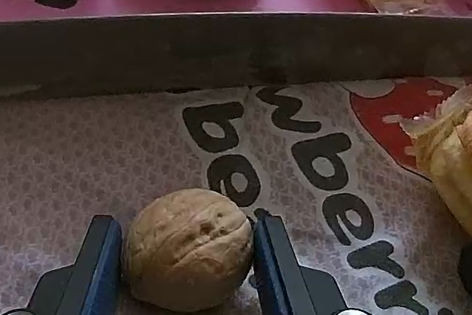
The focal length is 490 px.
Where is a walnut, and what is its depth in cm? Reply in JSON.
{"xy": [188, 245], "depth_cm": 11.1}
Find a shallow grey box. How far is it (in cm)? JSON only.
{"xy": [65, 57], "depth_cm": 14.4}
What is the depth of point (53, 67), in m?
0.146
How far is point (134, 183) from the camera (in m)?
0.144
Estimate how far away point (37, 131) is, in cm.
14.9
